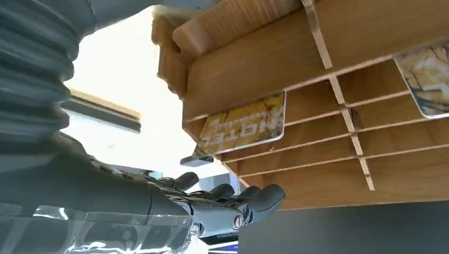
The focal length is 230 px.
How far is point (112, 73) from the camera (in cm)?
23.9
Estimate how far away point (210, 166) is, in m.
0.638
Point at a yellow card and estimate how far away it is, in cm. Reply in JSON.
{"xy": [245, 125], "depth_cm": 12.4}
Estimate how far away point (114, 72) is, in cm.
23.8
